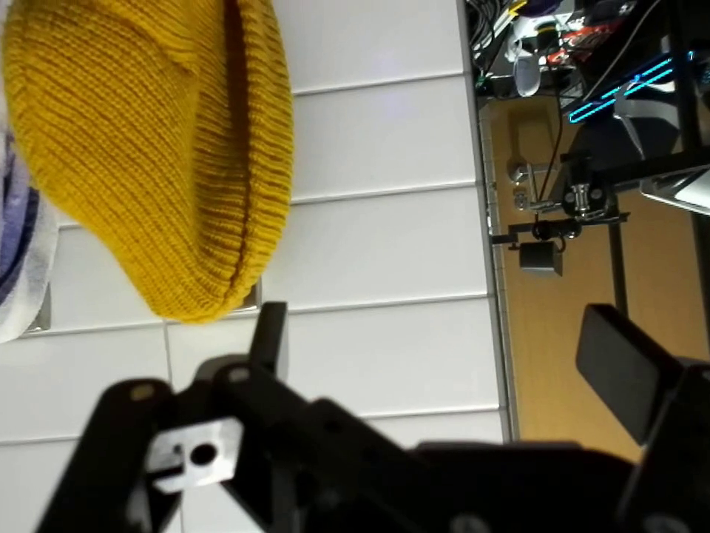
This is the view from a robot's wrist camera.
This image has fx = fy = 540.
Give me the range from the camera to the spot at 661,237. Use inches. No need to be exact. 59
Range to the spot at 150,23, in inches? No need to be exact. 9
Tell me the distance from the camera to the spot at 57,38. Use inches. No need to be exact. 8
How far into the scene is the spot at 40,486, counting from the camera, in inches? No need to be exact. 15
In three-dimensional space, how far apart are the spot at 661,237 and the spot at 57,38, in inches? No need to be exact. 63
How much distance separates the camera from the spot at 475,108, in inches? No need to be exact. 14
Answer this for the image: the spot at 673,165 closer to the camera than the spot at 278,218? no
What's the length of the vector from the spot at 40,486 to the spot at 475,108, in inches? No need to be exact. 16
